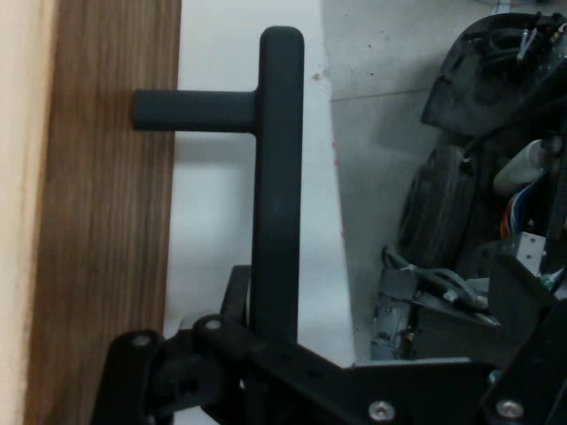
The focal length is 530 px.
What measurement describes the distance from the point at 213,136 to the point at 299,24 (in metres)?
0.06

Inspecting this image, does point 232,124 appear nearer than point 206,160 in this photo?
Yes

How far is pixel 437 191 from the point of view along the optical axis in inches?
25.19

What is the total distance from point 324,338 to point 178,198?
3.39 inches

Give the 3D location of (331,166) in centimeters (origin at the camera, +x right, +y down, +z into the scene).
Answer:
(2.1, -2.0, 23.2)

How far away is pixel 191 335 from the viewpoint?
0.14m

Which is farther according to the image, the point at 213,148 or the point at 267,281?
the point at 213,148

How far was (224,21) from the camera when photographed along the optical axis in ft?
0.80

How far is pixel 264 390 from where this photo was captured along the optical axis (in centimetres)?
11.1

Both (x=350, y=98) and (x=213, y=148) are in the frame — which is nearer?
(x=213, y=148)

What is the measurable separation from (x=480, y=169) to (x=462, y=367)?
56.6 cm

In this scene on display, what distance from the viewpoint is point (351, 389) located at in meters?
0.10

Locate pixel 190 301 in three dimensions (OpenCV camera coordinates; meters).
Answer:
(-0.040, 0.038, 0.226)

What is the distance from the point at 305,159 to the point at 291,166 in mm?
76

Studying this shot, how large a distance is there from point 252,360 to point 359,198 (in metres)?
0.74

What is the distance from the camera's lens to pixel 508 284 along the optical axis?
0.539 ft

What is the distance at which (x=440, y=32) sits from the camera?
87.3 cm

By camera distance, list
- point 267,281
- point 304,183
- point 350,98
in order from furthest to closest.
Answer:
point 350,98 > point 304,183 > point 267,281

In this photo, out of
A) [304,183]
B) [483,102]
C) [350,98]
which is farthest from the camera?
[350,98]

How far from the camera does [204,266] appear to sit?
228mm

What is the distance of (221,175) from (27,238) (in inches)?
5.51

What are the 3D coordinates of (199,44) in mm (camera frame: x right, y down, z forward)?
(-38, -76, 243)

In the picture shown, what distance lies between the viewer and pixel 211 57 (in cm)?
24.2
